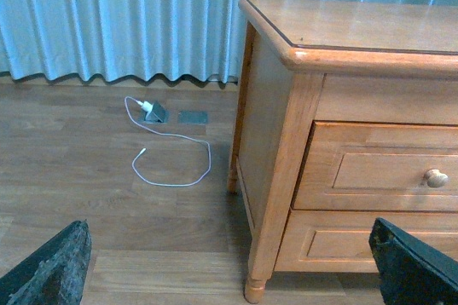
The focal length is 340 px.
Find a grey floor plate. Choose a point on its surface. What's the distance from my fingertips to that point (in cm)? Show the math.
Where the fingertips would meet: at (221, 238), depth ≈ 10.2 cm
Grey floor plate: at (194, 117), depth ≈ 139.6 cm
Ahead = object depth − fingertip depth = 139.6 − 10.2 = 129.4 cm
Right of the fingertips ≈ 0.2 cm
Down from the fingertips ≈ -22.1 cm
Total distance = √(ahead² + right² + down²) = √(129.4² + 0.2² + (-22.1)²) = 131.3 cm
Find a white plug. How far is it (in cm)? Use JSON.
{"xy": [146, 106], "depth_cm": 140.5}
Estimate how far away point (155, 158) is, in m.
1.128
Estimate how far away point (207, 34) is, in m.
1.565
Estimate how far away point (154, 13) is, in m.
1.508
